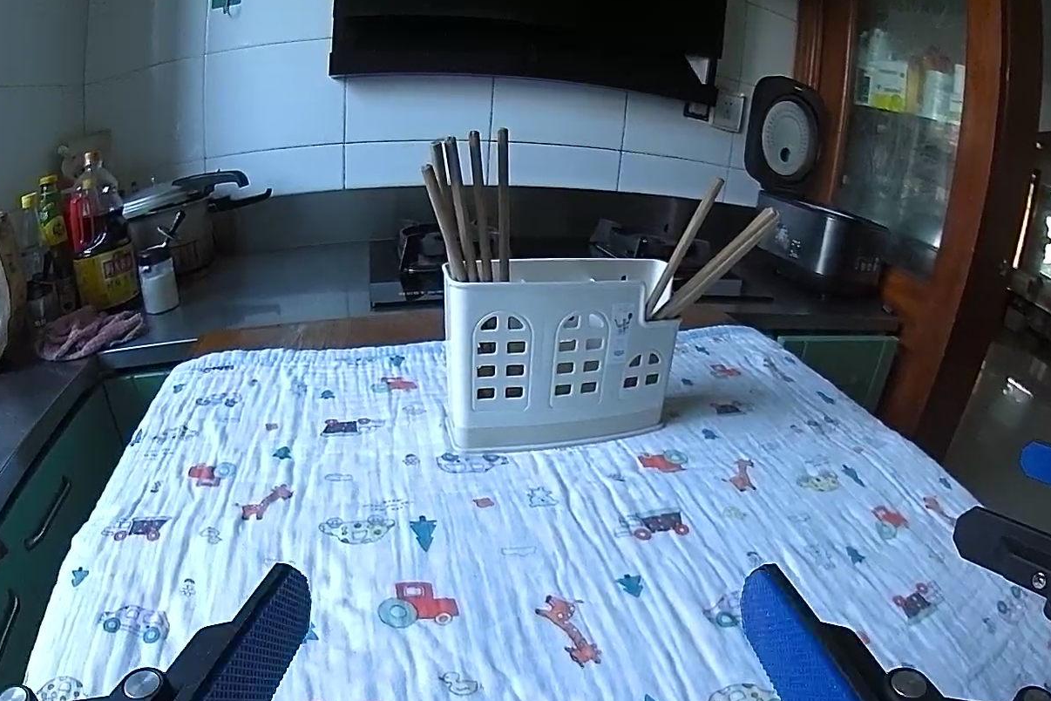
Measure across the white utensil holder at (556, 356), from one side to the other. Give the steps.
True size ≈ 15.6 cm
Opposite edges: (559, 259), (566, 445)
Apparent size = √((566 − 559)² + (445 − 259)²) = 186 px
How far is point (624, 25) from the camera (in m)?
0.944
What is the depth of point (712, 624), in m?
0.291
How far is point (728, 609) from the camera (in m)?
0.302
